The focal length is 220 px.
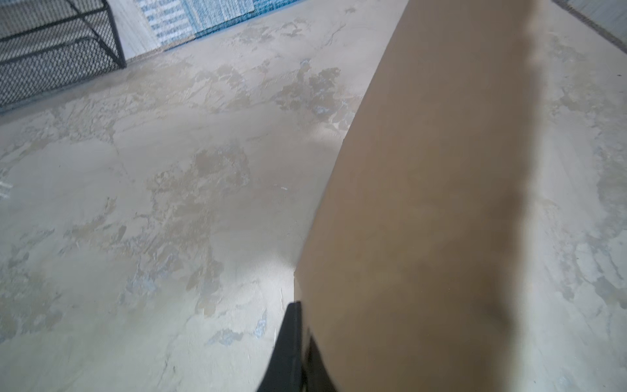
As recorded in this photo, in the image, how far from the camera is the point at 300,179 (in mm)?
313

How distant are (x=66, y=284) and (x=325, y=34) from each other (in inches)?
20.91

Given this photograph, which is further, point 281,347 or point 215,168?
point 215,168

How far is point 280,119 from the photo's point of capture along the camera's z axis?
13.73 inches

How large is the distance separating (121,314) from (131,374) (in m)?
0.06

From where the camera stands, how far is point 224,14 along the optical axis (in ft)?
1.44

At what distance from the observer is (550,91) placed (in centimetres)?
35.3

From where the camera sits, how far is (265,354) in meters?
0.24

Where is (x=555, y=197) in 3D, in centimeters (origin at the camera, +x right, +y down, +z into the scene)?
(34.8, 1.1, 29.9)

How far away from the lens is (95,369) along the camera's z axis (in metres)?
0.24

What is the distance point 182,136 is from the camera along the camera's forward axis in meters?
0.34

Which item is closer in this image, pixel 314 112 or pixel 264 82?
pixel 314 112

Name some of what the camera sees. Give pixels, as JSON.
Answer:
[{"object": "cardboard", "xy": [424, 220]}]

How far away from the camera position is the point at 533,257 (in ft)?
0.90

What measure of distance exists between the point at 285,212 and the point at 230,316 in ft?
0.43

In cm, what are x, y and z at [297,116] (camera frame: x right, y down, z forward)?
(-0.6, -10.9, 35.1)

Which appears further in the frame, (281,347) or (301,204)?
(301,204)

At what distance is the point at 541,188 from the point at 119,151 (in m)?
0.61
